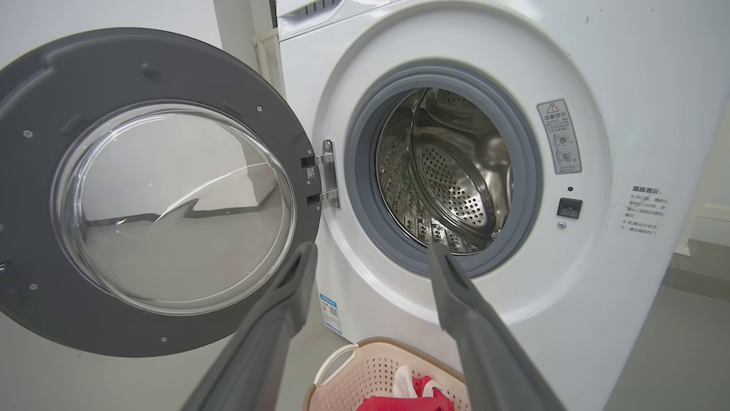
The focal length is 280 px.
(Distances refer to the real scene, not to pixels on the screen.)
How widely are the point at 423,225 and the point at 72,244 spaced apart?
684mm

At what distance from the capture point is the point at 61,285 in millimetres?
339

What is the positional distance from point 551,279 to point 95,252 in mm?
596

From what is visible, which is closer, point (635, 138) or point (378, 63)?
point (635, 138)

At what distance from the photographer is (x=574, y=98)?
0.889 feet

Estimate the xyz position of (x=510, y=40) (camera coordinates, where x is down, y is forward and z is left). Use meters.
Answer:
(-0.200, 0.287, -0.156)

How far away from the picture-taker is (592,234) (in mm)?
298

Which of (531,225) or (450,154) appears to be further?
(450,154)

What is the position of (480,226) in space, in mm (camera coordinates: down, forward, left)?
(-9, 750, -314)

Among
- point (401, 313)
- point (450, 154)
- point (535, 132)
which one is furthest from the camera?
point (450, 154)

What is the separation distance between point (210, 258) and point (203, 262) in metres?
0.013

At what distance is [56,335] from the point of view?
34.0 centimetres

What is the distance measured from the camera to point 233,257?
0.472m

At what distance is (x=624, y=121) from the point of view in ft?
0.792

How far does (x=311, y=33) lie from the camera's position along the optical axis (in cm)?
44.8

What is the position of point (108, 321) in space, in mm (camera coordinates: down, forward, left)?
(126, 374, 351)

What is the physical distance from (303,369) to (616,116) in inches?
28.72

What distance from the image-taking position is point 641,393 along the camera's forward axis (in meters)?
0.550

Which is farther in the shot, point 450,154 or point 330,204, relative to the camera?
point 450,154

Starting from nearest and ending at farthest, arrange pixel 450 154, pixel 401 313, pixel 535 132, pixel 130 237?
pixel 535 132
pixel 130 237
pixel 401 313
pixel 450 154

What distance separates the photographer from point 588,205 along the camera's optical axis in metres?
0.295

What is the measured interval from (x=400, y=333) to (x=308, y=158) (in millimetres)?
383

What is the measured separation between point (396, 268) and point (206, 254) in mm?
326
